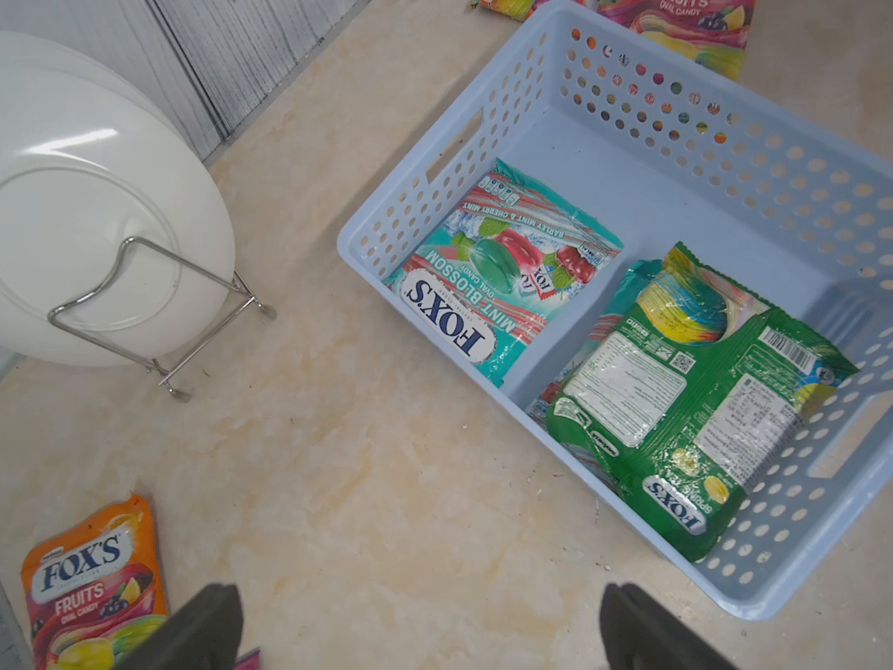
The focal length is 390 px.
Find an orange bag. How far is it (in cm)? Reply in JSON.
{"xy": [92, 572], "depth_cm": 33.7}
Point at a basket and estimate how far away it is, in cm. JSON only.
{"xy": [654, 142], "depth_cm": 31.8}
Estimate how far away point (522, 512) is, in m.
0.30
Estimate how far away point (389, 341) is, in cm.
35.2
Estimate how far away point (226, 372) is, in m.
0.38
